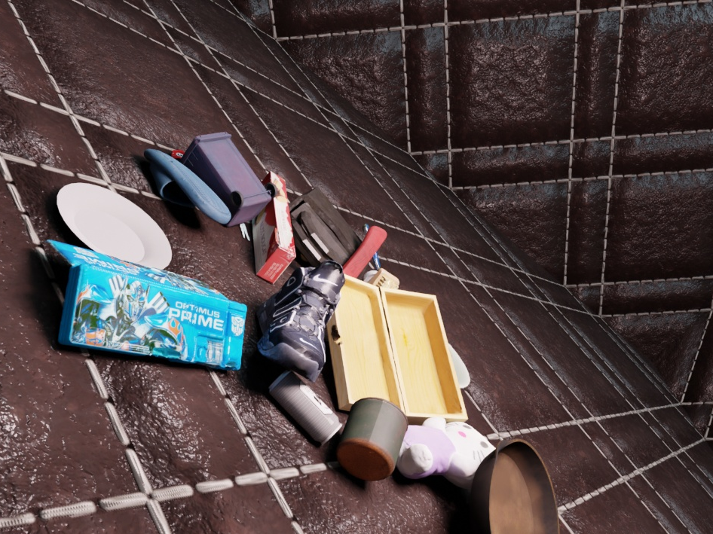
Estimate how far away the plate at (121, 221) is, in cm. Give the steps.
Edges: (56, 195), (172, 257)
Actual span across the line of sight: about 18.3 cm
Apparent span = sqrt((172 - 56)^2 + (257 - 195)^2) = 132 px
Focal length: about 690 px
Distance = focal length * actual span / apparent span = 690 * 18.3 / 132 = 95.7 cm
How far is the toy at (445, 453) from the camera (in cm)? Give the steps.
Edges: (405, 432), (495, 449)
Actual span across the line of sight: about 14.1 cm
Apparent span = sqrt((495 - 405)^2 + (449 - 432)^2) = 92 px
Distance = focal length * actual span / apparent span = 690 * 14.1 / 92 = 105.8 cm
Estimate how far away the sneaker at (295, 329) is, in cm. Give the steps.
Edges: (333, 261), (305, 377)
Actual span across the line of sight: about 17.2 cm
Apparent span = sqrt((333 - 305)^2 + (377 - 261)^2) = 119 px
Distance = focal length * actual span / apparent span = 690 * 17.2 / 119 = 99.7 cm
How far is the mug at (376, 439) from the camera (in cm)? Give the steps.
Edges: (385, 399), (358, 478)
Actual span across the line of sight: about 11.4 cm
Apparent span = sqrt((385 - 358)^2 + (478 - 399)^2) = 83 px
Distance = focal length * actual span / apparent span = 690 * 11.4 / 83 = 94.8 cm
